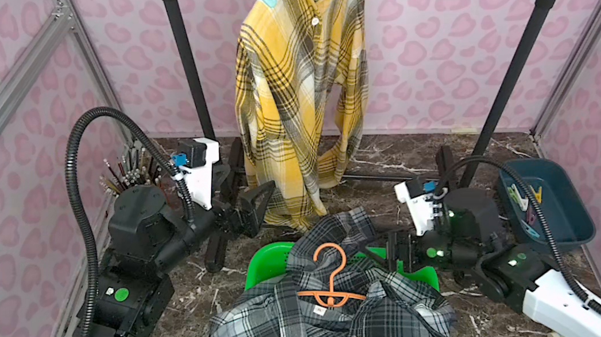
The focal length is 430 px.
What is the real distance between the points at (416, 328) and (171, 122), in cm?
87.9
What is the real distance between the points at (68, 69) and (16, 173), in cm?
31.0
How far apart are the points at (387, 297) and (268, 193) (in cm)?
29.7
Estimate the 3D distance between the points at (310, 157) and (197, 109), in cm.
25.3
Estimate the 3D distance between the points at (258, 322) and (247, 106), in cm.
39.3
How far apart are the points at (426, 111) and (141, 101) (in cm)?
80.3
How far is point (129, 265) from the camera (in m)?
0.513
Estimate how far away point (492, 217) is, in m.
0.582
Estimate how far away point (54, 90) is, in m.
0.953
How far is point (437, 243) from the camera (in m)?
0.664
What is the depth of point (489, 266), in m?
0.583
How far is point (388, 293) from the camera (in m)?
0.755
